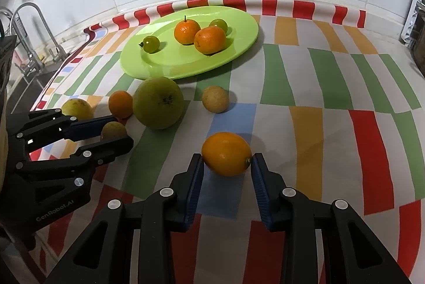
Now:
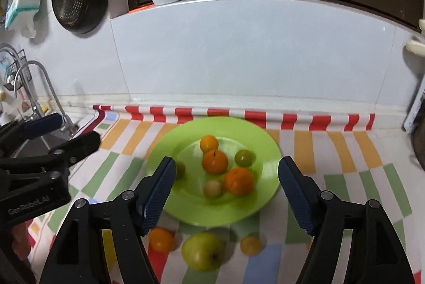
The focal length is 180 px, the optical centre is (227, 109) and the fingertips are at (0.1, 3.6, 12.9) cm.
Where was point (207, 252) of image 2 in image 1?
[157, 93]
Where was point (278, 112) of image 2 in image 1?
out of view
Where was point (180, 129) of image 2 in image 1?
[160, 20]
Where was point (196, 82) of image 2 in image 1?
out of view
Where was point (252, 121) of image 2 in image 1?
[231, 6]
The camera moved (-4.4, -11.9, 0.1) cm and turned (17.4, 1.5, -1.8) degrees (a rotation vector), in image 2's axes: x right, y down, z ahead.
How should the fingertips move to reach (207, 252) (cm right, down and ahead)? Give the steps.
In image 1: (157, 93)
Lens distortion: too large to triangulate
Depth by eye ≈ 13.9 cm
Right of the camera ≈ -2.0 cm
Down from the camera ≈ 14.4 cm
From the fingertips = (right, down, depth) − fingertips = (-2.0, 14.4, 13.9) − (0.1, 3.6, 12.9) = (-2.1, 10.8, 1.0) cm
If I closed now, would that point be between the fingertips? no
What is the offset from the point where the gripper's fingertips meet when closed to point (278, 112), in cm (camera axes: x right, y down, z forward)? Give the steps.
In image 1: out of view, so can't triangulate
Depth by eye ≈ 33.4 cm
Right of the camera ≈ 9.8 cm
Down from the camera ≈ 0.6 cm
From the fingertips = (right, down, depth) − fingertips = (9.8, 0.6, 33.4) − (0.1, 3.6, 12.9) = (9.7, -3.0, 20.5) cm
If I closed now, would that point be between the fingertips? no
